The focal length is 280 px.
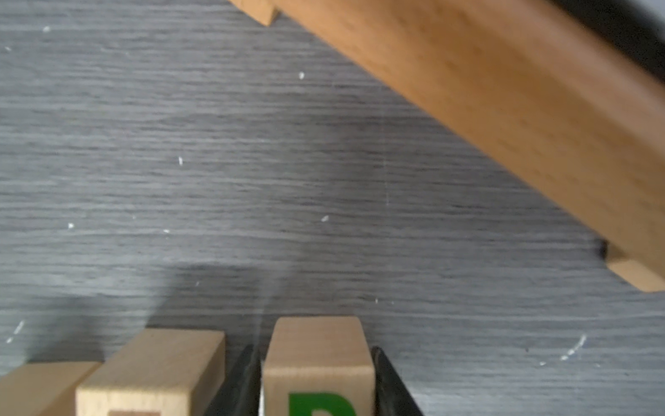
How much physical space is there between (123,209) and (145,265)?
0.019 m

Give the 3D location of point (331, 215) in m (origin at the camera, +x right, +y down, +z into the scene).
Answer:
(-0.001, 0.002, 0.098)

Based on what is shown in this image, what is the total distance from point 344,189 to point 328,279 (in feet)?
0.097

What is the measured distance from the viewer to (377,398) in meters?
0.079

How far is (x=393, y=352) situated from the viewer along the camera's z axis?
10.2 centimetres

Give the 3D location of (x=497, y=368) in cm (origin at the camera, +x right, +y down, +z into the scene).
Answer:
(5.9, 5.3, 10.4)

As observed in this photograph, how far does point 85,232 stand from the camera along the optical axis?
0.096m

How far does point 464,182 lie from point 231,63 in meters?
0.087

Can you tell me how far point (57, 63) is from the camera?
91mm

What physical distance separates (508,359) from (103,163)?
15.4 cm

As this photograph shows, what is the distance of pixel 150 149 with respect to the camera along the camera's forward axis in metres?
0.094

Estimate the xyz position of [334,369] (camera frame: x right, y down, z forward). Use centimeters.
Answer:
(0.0, 4.0, 7.7)

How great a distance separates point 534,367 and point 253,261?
0.106m

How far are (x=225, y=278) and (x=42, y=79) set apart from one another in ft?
0.284

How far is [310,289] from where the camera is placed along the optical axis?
0.327 feet

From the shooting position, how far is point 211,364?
0.088 meters

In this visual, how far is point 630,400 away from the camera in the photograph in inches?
4.15

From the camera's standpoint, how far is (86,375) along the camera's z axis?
95mm
